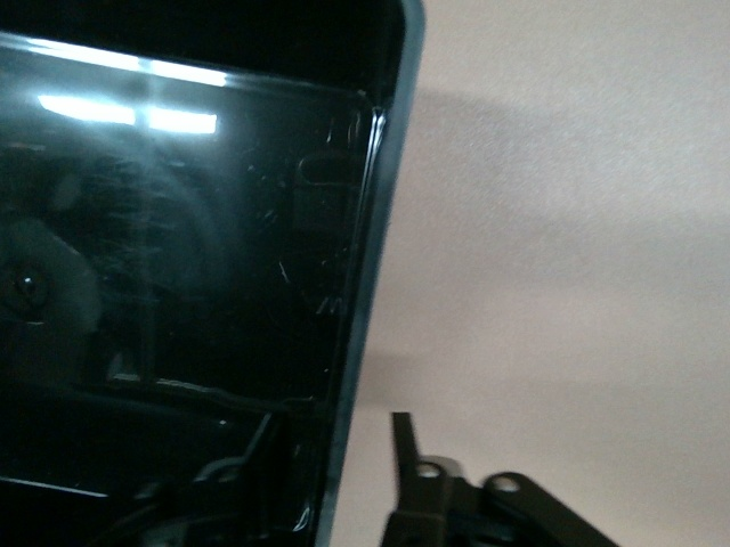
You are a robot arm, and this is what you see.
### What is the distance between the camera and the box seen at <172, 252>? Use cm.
I'd say 19.9 centimeters.

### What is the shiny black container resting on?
A plain, pale surface

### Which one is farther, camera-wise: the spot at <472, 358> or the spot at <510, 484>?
The spot at <472, 358> is further.

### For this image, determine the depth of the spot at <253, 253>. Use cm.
The spot at <253, 253> sits about 19.7 centimeters away.

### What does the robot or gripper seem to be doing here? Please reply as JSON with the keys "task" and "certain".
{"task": "possibly reaching toward or gripping the edge of a shiny black container", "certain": false}

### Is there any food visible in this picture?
No, there is no food in view.

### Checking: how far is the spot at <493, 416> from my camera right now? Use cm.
Looks like 21.7 centimeters.

